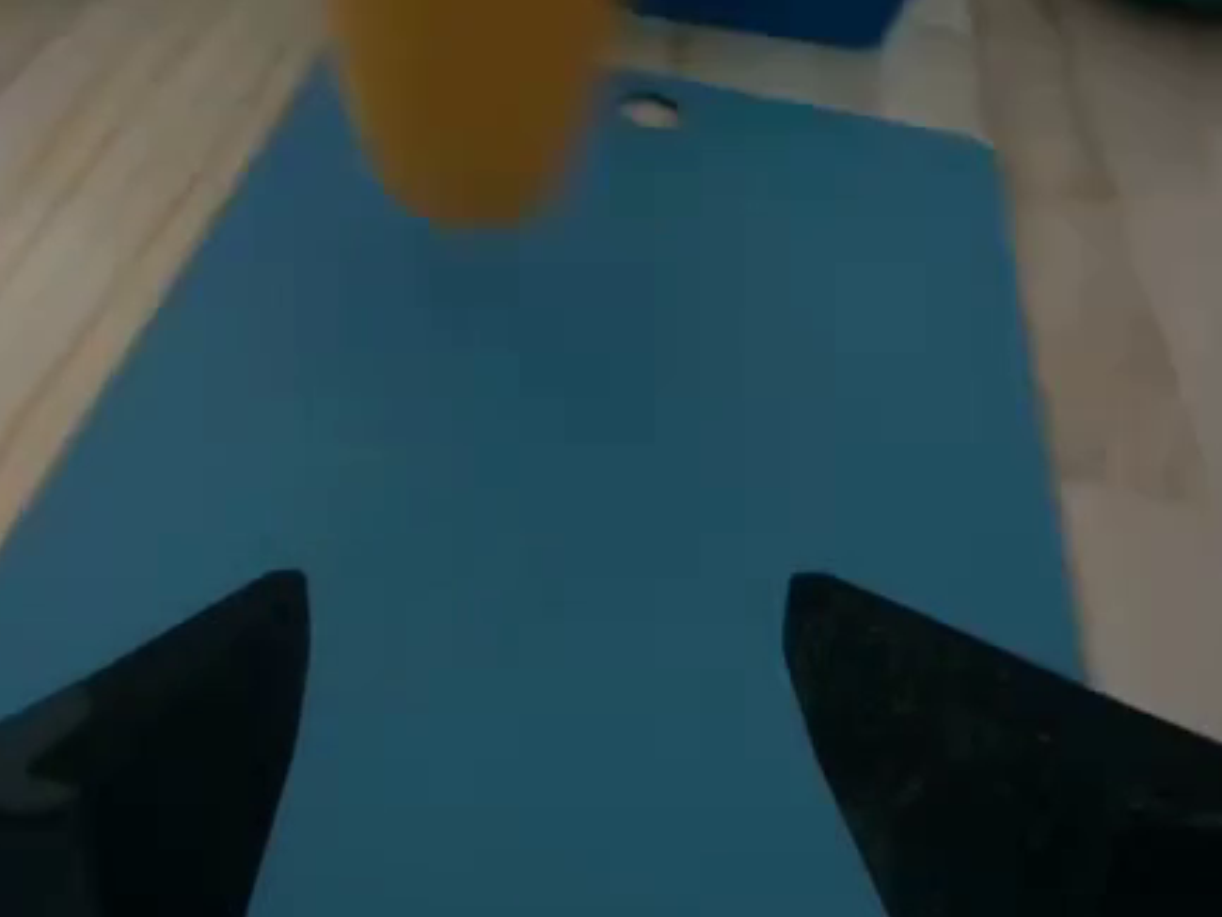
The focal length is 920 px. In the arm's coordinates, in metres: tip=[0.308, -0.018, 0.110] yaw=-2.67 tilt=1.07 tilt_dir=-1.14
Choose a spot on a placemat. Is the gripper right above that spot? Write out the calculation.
Placemat: pixel (531, 455)
Where the gripper would land: (486, 900)
Error right in the image ≈ 0.013 m
Error up in the image ≈ 0.119 m
Image right, in the arm's axes = (cos(yaw), sin(yaw)) = (cos(-2.67), sin(-2.67)) = (-0.891, -0.454)
Image up, in the arm's axes = (-sin(yaw), cos(yaw)) = (0.454, -0.891)
Move = error right * image right + error up * image up = 0.013 * (-0.891, -0.454) + 0.119 * (0.454, -0.891) = (0.042, -0.112) m
Target = tip + move = (0.308, -0.018) + (0.042, -0.112) = (0.350, -0.130) m
Distance to move = sqrt(0.042^2 + (-0.112)^2) = 0.120 m
Lined up (within 0.02 m)? 0.120 >= 0.02, so no
